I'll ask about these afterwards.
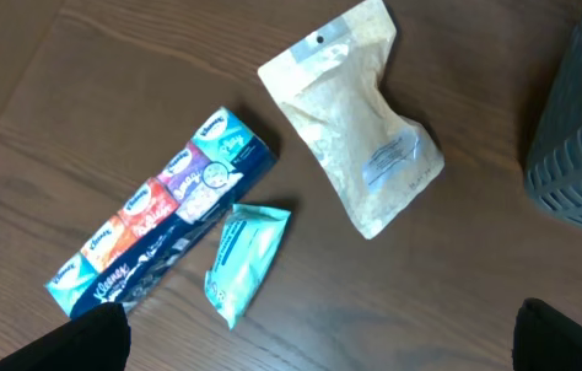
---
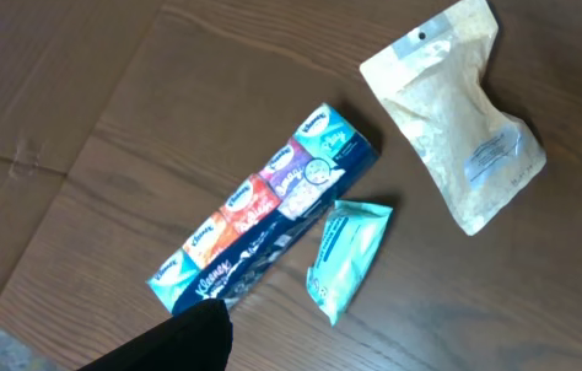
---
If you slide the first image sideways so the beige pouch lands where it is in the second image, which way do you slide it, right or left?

right

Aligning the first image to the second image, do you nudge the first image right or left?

right

